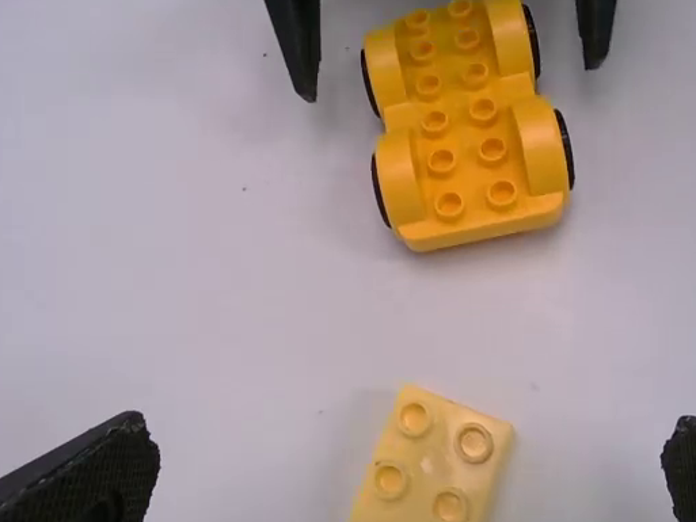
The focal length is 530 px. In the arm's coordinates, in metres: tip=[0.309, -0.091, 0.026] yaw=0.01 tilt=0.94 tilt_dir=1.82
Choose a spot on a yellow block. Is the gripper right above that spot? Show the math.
Yellow block: pixel (422, 505)
Spot straight below the gripper: (461, 461)
Error right in the picture ≈ -0.010 m
Error up in the picture ≈ -0.010 m
Picture right, in the arm's axes = (cos(yaw), sin(yaw)) = (cos(0.01), sin(0.01)) = (1.000, 0.010)
Picture up, in the arm's axes = (-sin(yaw), cos(yaw)) = (-0.010, 1.000)
Move = error right × picture right + error up × picture up = -0.010 × (1.000, 0.010) + (-0.010) × (-0.010, 1.000) = (-0.010, -0.010) m
Target = tip + move = (0.309, -0.091) + (-0.010, -0.010) = (0.299, -0.101) m
Length of the move = √((-0.010)² + (-0.010)²) = 0.014 m
Lined up (within 0.02 m)? 0.014 < 0.02, so yes
